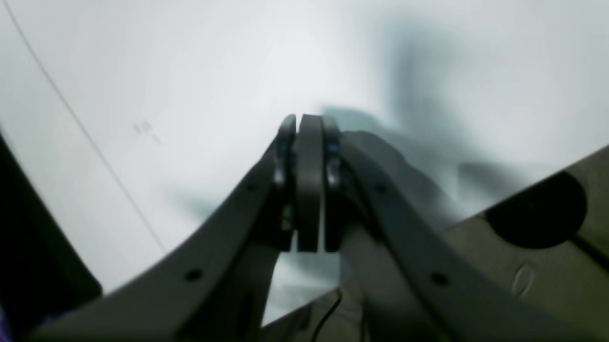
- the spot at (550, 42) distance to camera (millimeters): 112
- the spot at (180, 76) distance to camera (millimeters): 161
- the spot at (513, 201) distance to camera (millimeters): 752
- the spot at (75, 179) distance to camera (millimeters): 195
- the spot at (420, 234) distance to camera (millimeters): 69
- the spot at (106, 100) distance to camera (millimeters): 177
